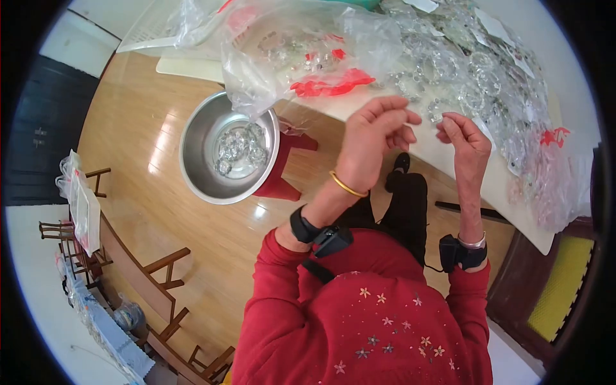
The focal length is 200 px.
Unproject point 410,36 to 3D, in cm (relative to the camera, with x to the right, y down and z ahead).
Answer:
(19.5, -29.3, 24.5)

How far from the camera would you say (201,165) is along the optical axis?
2.064 feet

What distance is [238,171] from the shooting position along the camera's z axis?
65.0 centimetres

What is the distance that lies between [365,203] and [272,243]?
13.71 inches

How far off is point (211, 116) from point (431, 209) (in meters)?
1.257

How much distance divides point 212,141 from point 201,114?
0.368 feet

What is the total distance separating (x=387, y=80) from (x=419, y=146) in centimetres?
12.7

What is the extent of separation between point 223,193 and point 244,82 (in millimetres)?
493

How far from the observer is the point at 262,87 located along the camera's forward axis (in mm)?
242

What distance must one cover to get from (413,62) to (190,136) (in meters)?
0.690

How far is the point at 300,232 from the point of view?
0.270m

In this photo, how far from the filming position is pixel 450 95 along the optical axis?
26.7 cm

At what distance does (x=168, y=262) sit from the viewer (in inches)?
38.74

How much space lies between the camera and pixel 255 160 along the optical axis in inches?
24.89

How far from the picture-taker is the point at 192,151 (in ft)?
1.991

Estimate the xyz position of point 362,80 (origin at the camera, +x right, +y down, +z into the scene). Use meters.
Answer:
(0.081, -0.161, 0.246)

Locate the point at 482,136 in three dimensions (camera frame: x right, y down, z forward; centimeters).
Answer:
(24.0, -7.6, 18.0)

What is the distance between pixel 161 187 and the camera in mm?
1351
